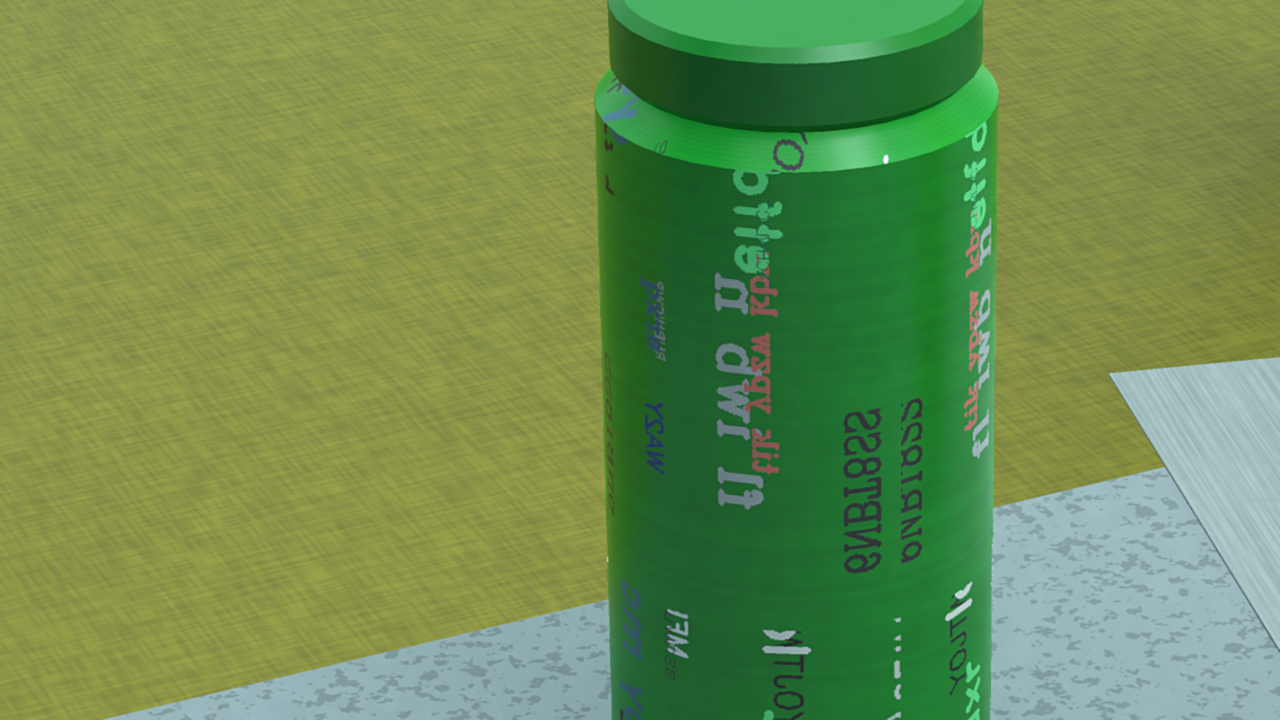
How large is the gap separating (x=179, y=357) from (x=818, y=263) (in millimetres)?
1863

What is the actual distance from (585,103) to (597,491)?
553mm

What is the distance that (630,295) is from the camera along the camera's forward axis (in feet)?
2.51

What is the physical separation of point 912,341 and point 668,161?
0.05 metres

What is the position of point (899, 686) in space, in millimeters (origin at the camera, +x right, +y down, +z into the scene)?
(45, 57, 785)

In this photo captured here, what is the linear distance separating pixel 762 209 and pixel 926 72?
0.115 ft

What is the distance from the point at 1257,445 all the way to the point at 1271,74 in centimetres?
203.6

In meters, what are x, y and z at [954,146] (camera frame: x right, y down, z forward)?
(0.052, -0.035, 0.749)

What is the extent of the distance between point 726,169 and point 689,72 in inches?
0.67

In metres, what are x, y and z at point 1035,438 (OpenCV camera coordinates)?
(0.216, 0.043, 2.467)

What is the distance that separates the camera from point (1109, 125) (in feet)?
9.41

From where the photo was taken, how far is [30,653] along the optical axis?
2273 mm

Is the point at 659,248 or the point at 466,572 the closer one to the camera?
the point at 659,248

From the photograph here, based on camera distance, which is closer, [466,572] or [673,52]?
[673,52]

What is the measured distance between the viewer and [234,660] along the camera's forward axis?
2.26 metres

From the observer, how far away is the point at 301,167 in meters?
2.83

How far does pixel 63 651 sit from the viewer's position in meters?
2.27

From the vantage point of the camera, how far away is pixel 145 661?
2263 millimetres

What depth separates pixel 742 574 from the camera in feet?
2.54

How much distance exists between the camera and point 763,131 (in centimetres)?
74.1
